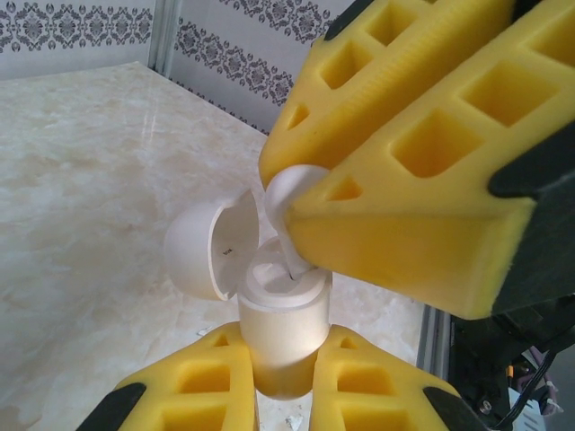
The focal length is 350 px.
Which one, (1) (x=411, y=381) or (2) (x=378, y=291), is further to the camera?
(2) (x=378, y=291)

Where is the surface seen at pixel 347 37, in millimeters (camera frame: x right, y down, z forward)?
(14, -40, 77)

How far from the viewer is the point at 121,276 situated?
35.4 cm

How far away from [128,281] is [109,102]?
0.38 metres

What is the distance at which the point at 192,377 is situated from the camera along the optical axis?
0.07 m

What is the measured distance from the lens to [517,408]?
13.34 inches

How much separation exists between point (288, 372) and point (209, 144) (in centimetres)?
56.8

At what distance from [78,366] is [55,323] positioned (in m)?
0.05

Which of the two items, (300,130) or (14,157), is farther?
(14,157)

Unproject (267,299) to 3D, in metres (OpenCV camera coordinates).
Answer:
(-0.003, 0.017, 0.074)

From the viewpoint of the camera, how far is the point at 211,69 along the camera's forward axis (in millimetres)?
781

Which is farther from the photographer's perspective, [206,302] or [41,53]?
[41,53]

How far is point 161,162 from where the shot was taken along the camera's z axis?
521 millimetres

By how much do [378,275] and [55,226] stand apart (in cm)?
39.9

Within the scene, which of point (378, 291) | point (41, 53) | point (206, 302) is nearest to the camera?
point (206, 302)

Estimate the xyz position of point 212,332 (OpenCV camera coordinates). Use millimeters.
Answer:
(-17, 28, 85)

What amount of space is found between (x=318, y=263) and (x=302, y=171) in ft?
0.06

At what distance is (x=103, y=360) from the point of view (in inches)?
11.37

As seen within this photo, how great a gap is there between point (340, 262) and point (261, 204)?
1.530ft

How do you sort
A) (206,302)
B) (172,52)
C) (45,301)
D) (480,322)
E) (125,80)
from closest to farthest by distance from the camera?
(45,301)
(206,302)
(480,322)
(125,80)
(172,52)

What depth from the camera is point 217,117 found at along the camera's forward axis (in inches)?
27.34

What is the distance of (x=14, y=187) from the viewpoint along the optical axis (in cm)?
38.9

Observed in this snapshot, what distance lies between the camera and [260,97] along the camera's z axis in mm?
763
